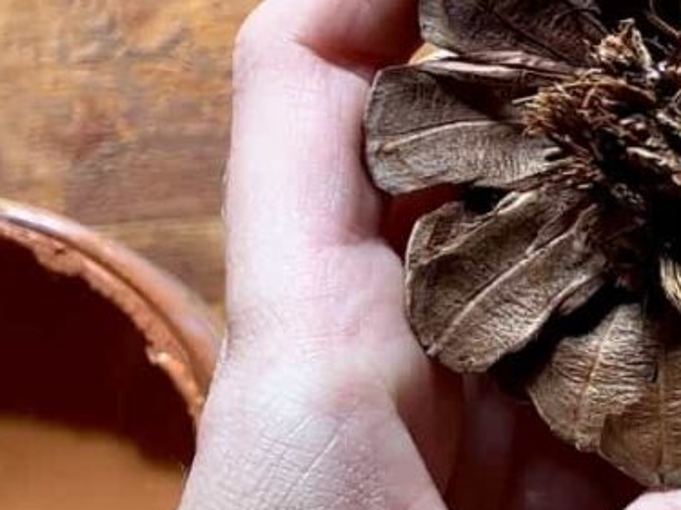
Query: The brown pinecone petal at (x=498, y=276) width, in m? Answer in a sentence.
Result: The width across the brown pinecone petal at (x=498, y=276) works out to 0.020 meters.
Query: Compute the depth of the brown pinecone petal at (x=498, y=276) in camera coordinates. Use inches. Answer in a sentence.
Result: The brown pinecone petal at (x=498, y=276) lies at roughly 13.0 inches from the camera.
